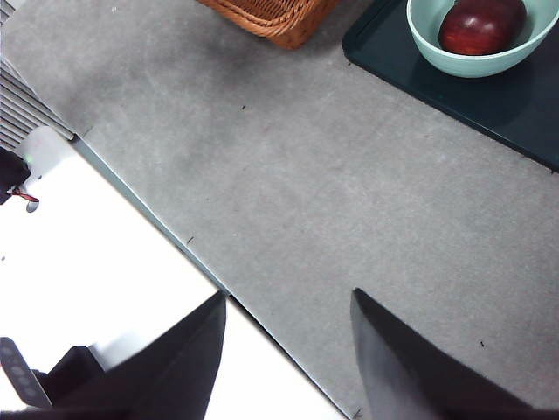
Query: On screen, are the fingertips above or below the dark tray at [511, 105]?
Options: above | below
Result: below
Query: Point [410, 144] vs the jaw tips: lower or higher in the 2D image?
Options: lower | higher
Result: higher
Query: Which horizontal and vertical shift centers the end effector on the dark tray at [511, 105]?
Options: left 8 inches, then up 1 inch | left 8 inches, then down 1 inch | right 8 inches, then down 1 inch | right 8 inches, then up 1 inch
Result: right 8 inches, then up 1 inch
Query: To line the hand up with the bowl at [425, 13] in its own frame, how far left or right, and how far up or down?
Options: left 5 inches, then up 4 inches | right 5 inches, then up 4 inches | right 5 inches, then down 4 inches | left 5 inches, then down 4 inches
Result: right 5 inches, then up 4 inches
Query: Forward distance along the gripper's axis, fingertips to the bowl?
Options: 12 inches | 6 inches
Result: 12 inches
